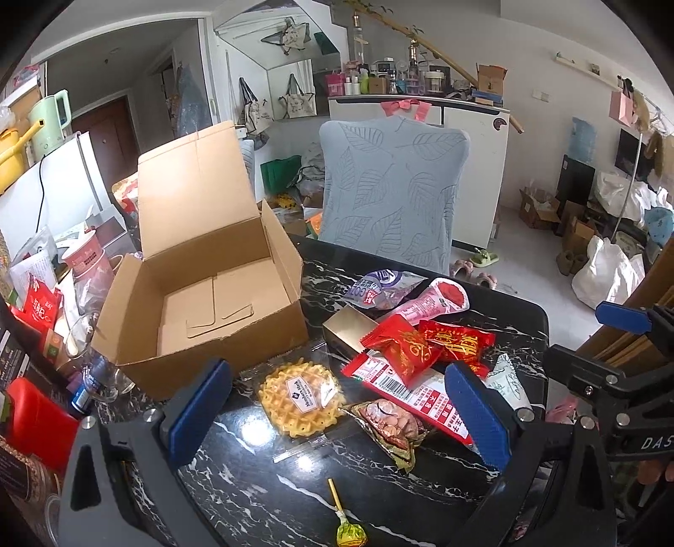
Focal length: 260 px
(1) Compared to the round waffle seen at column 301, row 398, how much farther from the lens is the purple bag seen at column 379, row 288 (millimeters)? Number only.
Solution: 90
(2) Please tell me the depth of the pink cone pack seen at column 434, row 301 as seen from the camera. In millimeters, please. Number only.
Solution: 340
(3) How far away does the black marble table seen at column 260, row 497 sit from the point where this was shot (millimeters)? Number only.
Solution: 179
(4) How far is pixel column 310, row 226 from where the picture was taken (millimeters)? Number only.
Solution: 1558
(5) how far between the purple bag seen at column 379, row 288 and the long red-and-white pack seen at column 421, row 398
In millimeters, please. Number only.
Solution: 158
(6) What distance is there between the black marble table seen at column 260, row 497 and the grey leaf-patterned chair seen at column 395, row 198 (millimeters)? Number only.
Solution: 709
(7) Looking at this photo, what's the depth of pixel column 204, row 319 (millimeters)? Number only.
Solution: 362
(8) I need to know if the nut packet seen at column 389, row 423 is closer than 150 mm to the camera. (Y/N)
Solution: N
